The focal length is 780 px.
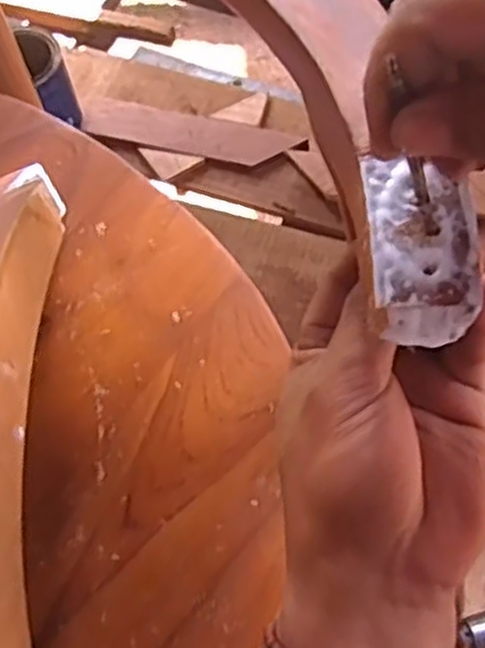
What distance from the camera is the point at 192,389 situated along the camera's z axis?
1.416 ft

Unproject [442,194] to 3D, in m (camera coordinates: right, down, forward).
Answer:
(0.063, -0.040, 0.240)

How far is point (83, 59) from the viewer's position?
1.123 meters

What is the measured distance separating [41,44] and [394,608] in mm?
876

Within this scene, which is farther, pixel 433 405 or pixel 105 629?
pixel 105 629

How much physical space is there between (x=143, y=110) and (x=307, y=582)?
0.890 metres

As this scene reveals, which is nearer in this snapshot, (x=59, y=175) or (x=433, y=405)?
(x=433, y=405)

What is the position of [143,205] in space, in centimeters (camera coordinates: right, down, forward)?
(-5.9, -7.1, 46.8)

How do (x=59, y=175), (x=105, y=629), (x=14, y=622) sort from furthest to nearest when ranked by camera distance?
(x=59, y=175), (x=105, y=629), (x=14, y=622)

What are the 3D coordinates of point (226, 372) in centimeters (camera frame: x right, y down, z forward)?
(-0.8, 2.6, 43.3)

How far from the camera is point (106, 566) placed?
1.316ft

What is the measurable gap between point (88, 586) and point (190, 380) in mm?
115

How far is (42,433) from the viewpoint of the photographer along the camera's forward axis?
1.407 ft

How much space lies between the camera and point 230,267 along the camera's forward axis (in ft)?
1.476

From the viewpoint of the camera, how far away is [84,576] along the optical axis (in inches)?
15.67

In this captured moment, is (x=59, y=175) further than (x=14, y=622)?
Yes

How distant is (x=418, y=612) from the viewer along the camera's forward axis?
267 millimetres

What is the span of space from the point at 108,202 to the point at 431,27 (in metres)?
0.313

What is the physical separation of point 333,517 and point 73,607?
0.616 ft

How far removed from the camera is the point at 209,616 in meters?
0.391

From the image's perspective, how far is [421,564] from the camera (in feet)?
0.868

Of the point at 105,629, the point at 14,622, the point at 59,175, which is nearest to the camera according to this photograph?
the point at 14,622

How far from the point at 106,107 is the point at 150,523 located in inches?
31.18
